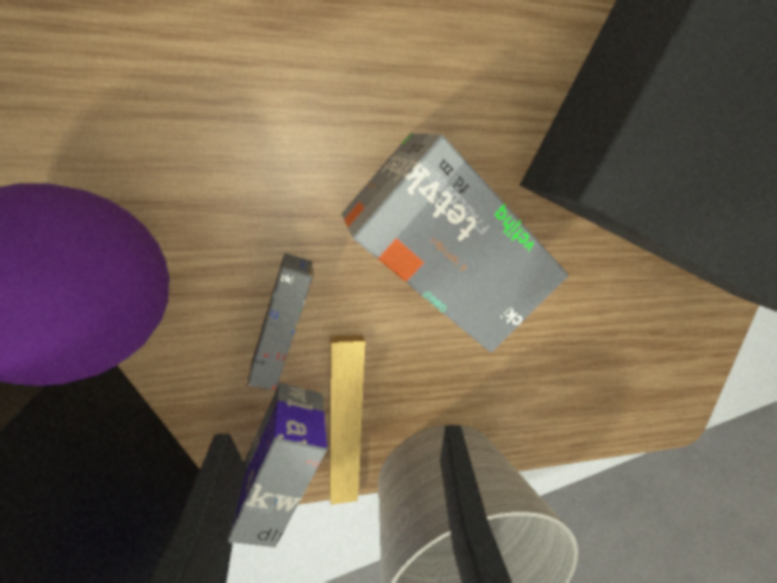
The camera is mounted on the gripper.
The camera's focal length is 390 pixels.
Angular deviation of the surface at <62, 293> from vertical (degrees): 54
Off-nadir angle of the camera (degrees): 25
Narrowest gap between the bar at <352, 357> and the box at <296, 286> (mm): 20
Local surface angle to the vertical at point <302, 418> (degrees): 0
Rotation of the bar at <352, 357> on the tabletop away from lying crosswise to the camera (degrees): 86
